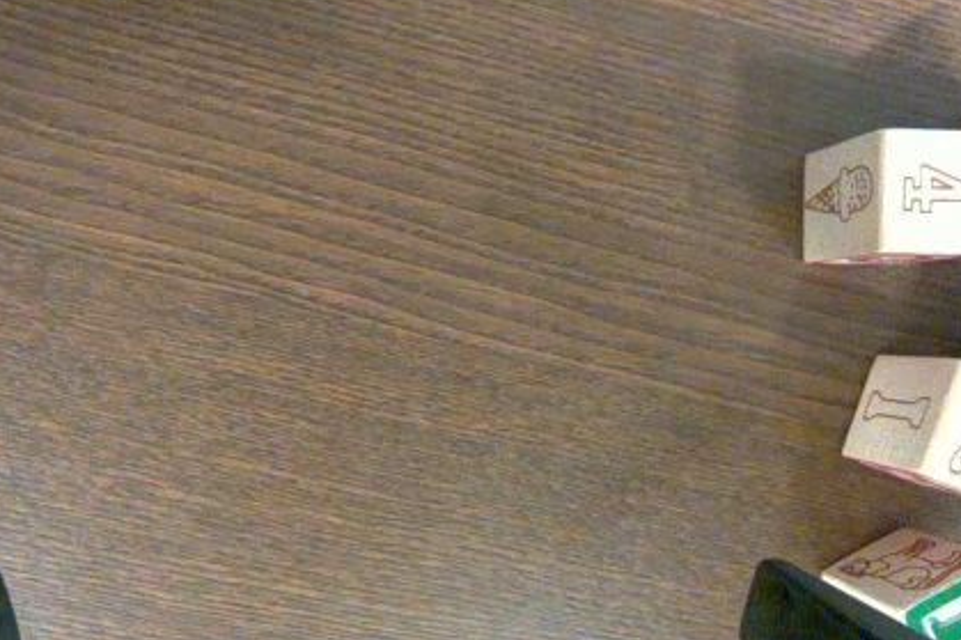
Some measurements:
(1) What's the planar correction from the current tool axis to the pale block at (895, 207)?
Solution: right: 0.124 metres, up: 0.023 metres
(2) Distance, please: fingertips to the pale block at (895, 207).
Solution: 0.164 metres
